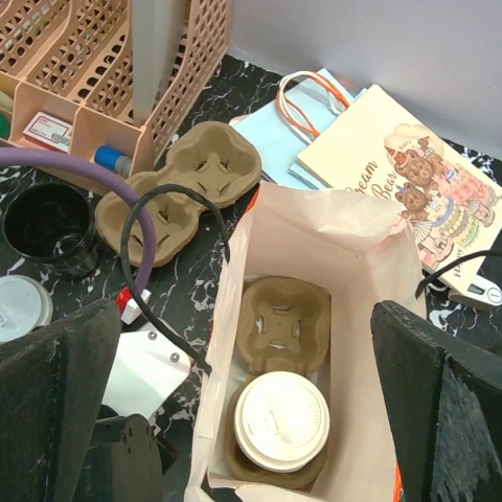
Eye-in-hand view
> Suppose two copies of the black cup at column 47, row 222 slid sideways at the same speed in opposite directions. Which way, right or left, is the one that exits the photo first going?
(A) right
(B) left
(B) left
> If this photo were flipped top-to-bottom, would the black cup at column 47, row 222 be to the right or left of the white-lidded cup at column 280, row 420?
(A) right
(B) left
(B) left
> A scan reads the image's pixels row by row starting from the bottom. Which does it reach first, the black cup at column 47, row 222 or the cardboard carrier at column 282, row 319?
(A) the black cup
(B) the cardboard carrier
(B) the cardboard carrier
